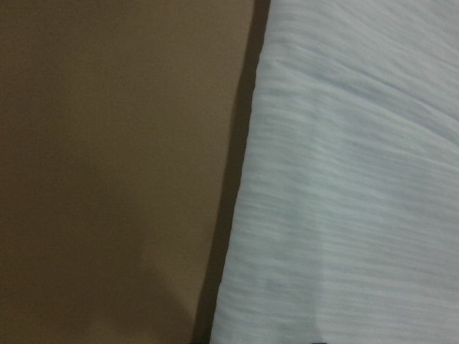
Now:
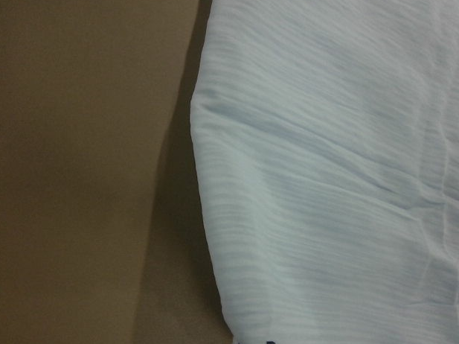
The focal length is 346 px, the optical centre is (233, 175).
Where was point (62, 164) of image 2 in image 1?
[106, 132]
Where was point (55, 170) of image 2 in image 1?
[98, 139]
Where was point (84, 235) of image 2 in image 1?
[134, 220]
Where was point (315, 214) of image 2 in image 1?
[413, 197]
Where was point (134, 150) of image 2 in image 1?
[192, 115]
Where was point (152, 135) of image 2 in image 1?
[214, 97]
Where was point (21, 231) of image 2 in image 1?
[59, 215]
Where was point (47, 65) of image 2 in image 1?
[88, 10]
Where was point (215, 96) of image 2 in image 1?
[291, 47]
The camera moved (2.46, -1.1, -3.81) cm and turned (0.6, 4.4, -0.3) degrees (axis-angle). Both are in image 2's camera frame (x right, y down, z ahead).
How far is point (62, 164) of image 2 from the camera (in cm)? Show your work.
Match in image 1: (106, 132)
Lens distortion: small
Corrected for the turn = (106, 132) rotated by (-0.6, -4.4, 0.3) degrees = (75, 134)
Parallax in y = 134 - 164 = -30 px
Pixels from centre = 134 - 175 = -41 px
Depth = (focal length · move down - pixels from centre · move ahead) / parallax = (346 · (-1.1) - (-41) · (-3.81)) / (-30) = (-380.6 - 156.21) / (-30) = -536.81 / (-30) = 17.9 cm
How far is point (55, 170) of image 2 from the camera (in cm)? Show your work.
Match in image 1: (98, 139)
Lens distortion: small
Corrected for the turn = (98, 139) rotated by (-0.6, -4.4, 0.3) degrees = (67, 141)
Parallax in y = 141 - 170 = -29 px
Pixels from centre = 141 - 175 = -34 px
Depth = (focal length · move down - pixels from centre · move ahead) / parallax = (346 · (-1.1) - (-34) · (-3.81)) / (-29) = (-380.6 - 129.54) / (-29) = -510.14 / (-29) = 17.6 cm
